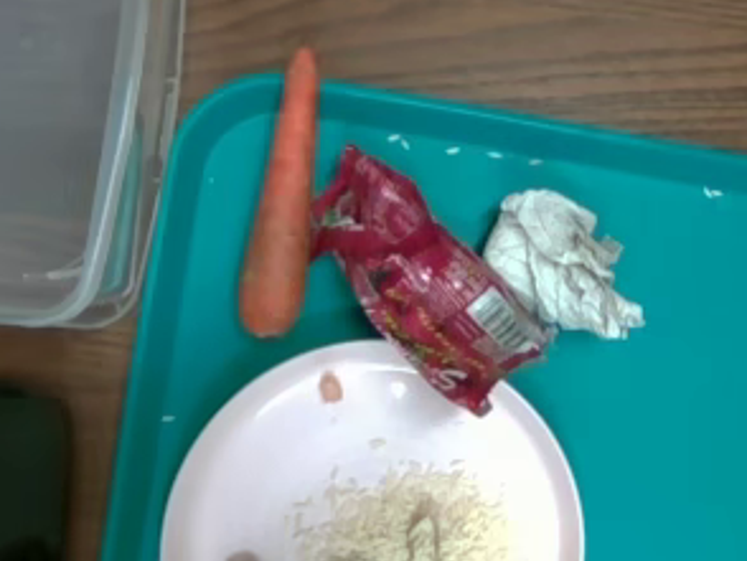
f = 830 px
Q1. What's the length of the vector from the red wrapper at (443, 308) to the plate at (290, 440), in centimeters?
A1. about 9.2 centimeters

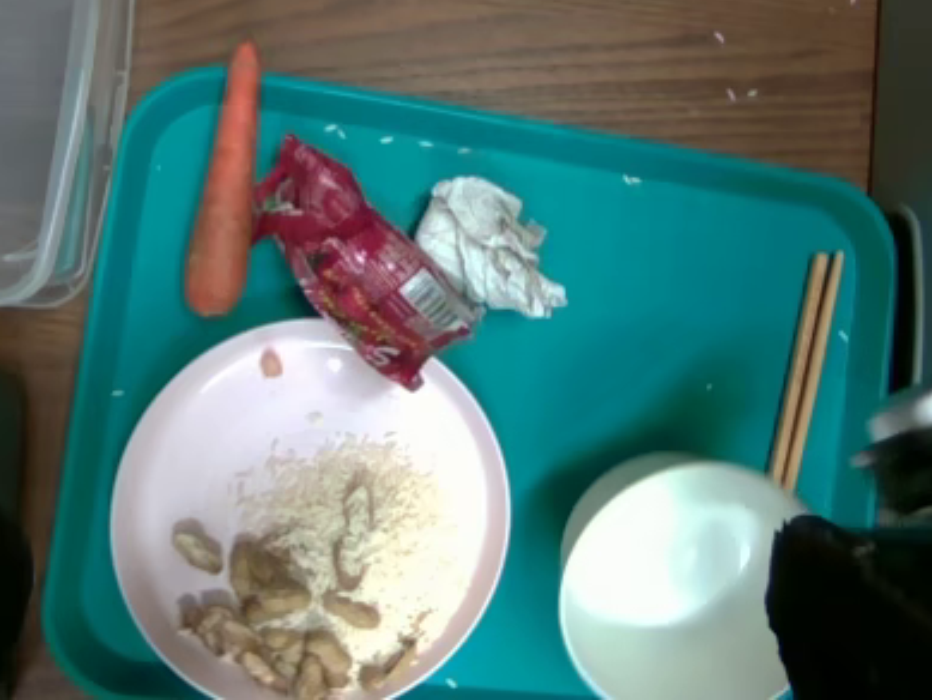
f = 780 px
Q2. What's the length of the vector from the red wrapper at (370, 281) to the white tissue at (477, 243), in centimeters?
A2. about 5.4 centimeters

